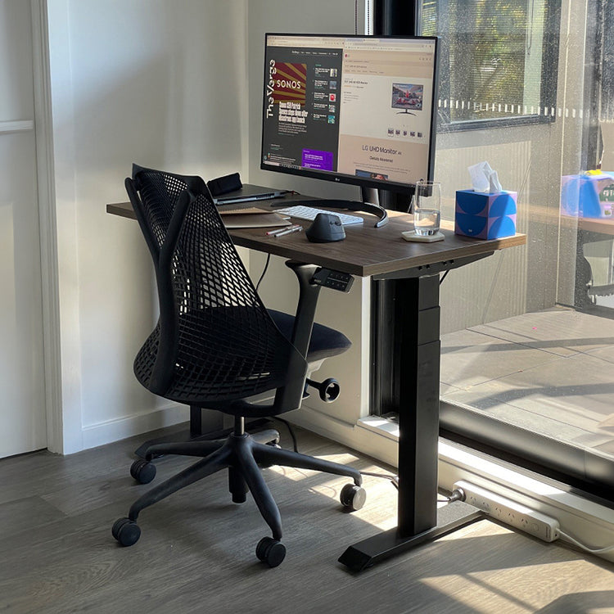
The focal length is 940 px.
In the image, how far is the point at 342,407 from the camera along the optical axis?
3.16m

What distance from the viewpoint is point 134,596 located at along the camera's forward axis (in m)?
2.26

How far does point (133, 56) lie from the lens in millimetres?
3031

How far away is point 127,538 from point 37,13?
1574mm

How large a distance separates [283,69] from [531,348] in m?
1.11

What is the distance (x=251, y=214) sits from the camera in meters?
2.62

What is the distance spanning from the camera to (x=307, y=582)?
7.59ft

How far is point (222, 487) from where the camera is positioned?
2.83 m

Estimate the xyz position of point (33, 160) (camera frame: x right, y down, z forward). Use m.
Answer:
(-0.86, -0.46, 2.94)

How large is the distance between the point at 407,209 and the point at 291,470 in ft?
2.94

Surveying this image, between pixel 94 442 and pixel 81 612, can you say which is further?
pixel 94 442

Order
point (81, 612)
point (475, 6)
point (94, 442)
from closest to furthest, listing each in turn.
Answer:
point (81, 612) → point (475, 6) → point (94, 442)

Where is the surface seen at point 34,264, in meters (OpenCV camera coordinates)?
(-0.88, -0.14, 3.01)

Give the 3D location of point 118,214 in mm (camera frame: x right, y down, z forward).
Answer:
(-563, -277, 2793)

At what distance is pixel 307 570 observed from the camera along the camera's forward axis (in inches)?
93.3

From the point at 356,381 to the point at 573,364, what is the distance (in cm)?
78

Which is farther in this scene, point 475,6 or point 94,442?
point 94,442

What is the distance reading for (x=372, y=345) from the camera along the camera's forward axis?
3.08 m

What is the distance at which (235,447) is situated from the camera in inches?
103

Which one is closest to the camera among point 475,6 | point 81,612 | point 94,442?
point 81,612

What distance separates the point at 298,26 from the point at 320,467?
1.45 metres

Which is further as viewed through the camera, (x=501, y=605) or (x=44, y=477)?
(x=44, y=477)

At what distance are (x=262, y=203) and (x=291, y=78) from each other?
0.38m
